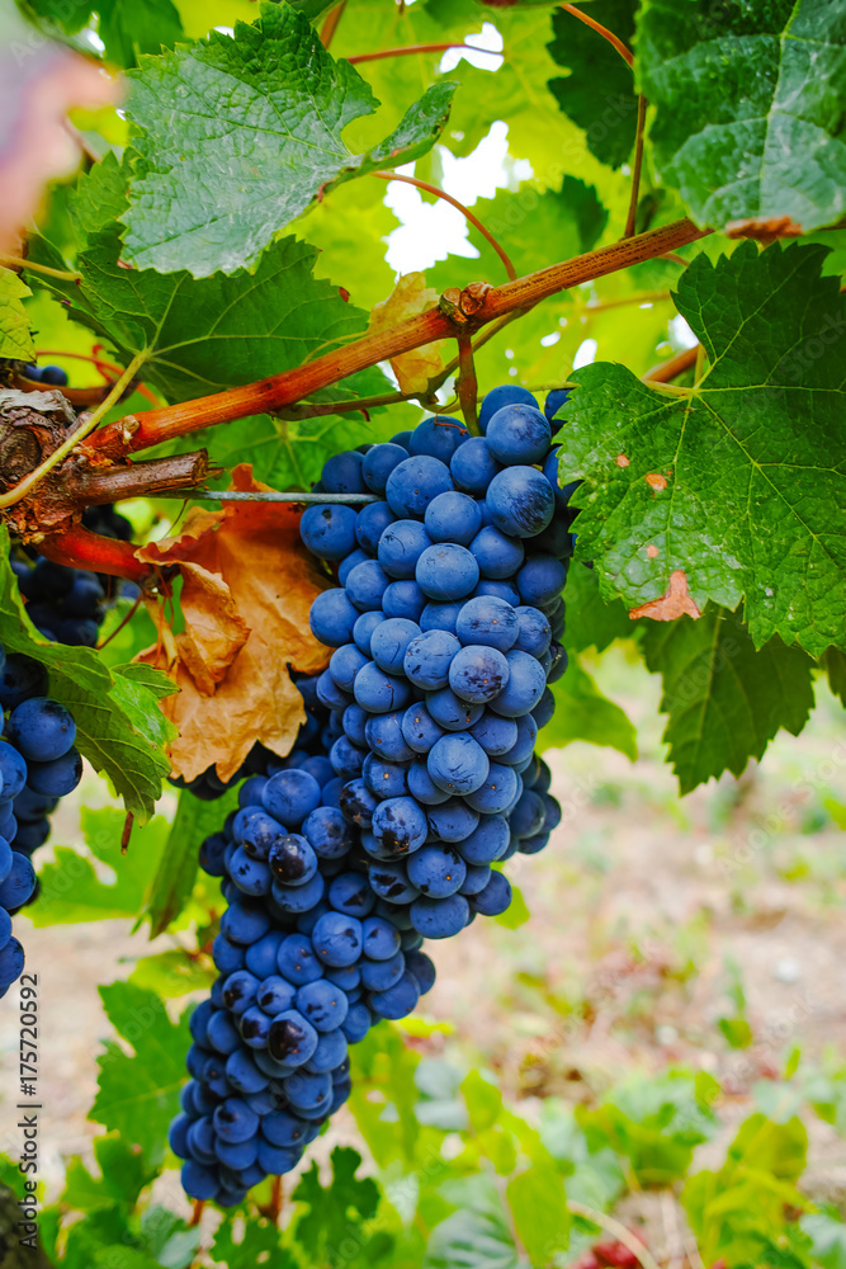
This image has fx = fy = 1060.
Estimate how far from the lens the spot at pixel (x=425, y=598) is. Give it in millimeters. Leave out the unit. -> 263
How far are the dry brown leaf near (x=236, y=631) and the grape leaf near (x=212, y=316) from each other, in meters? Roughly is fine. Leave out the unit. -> 0.08
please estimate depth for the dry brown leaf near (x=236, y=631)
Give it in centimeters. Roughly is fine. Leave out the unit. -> 28
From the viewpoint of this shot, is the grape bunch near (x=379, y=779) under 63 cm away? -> Yes
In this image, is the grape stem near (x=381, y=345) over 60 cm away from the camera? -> No
